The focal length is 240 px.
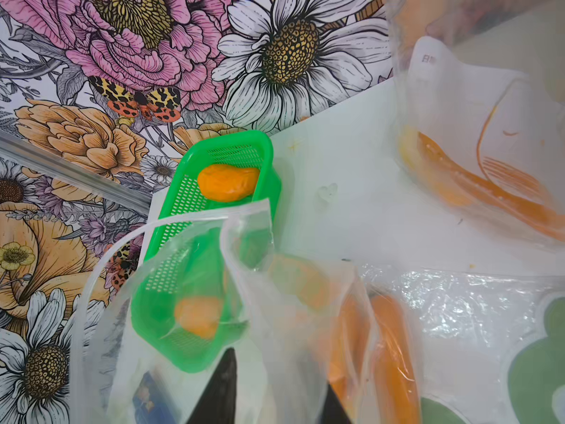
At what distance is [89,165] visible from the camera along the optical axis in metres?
0.605

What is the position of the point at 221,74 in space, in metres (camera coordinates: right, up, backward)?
(-0.109, 0.226, -0.421)

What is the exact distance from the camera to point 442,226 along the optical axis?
1.017 ft

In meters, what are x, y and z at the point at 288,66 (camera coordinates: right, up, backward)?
(0.008, 0.232, -0.418)

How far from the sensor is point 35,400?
0.453 m

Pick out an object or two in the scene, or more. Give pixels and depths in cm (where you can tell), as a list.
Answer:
- mango [199, 316]
- basket [266, 147]: 39.0 cm
- bag [257, 278]

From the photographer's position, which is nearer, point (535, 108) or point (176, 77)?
point (535, 108)

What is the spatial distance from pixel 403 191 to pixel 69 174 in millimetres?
772

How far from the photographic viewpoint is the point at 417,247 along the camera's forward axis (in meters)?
0.314

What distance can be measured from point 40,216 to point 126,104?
34.8cm

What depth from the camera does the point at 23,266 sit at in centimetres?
48.5

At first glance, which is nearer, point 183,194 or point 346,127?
point 346,127

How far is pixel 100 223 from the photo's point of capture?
2.077 feet

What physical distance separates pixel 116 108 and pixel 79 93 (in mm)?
59

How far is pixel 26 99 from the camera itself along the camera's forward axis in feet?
1.430

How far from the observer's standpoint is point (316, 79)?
443mm

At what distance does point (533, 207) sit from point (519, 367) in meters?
0.151

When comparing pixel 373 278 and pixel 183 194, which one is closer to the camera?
pixel 373 278
